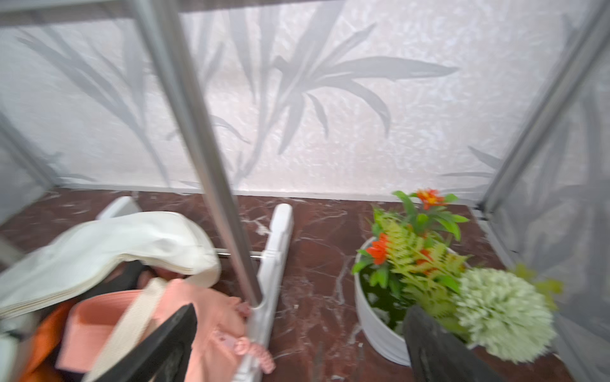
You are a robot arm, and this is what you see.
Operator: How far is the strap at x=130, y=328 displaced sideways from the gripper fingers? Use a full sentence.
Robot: Lining my fingers up with the strap at x=130, y=328 takes a sideways move of 17.5 centimeters left.
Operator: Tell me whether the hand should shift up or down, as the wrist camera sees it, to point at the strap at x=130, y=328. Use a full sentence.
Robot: To line up on the strap at x=130, y=328, the camera view shows the gripper should go down.
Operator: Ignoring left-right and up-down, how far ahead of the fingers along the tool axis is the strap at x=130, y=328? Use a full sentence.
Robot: Looking down the gripper's axis, the fingertips are behind the strap at x=130, y=328 by 7.5 centimeters.
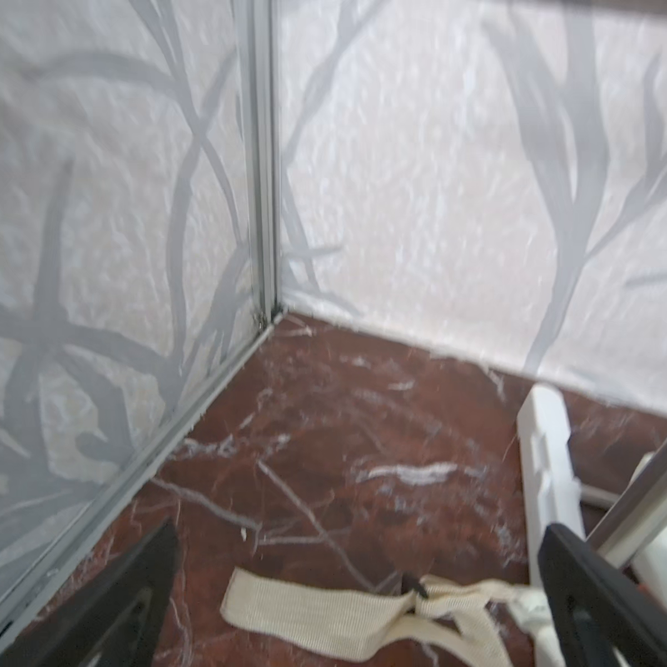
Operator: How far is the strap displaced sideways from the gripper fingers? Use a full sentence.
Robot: Lining my fingers up with the strap takes a sideways move of 0.9 centimeters left.
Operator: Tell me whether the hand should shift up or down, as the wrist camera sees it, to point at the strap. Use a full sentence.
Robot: To line up on the strap, the camera view shows the gripper should go down.
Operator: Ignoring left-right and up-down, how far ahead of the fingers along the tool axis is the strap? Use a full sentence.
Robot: Looking down the gripper's axis, the fingertips are behind the strap by 7.0 centimeters.
